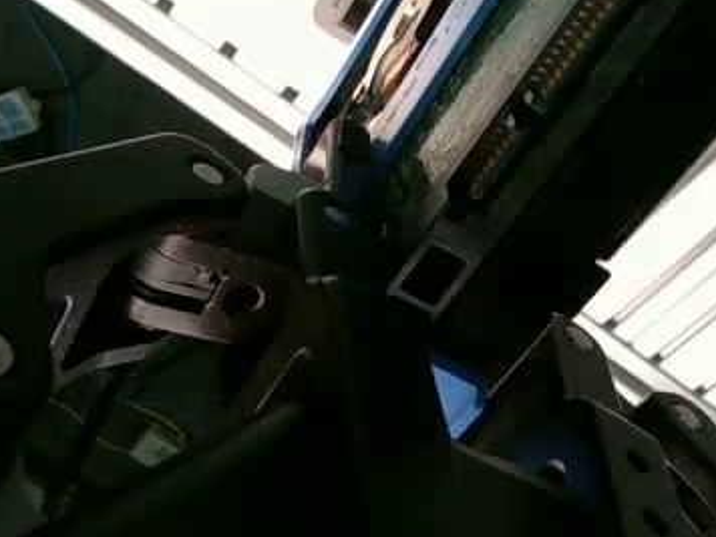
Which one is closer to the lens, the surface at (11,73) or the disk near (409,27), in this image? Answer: the disk near (409,27)
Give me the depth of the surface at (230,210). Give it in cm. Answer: 11 centimetres
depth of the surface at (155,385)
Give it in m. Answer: 1.57 metres
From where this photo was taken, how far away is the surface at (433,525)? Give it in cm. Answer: 7 centimetres
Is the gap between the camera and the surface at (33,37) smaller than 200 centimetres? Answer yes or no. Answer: yes
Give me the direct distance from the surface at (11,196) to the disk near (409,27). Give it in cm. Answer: 11 centimetres
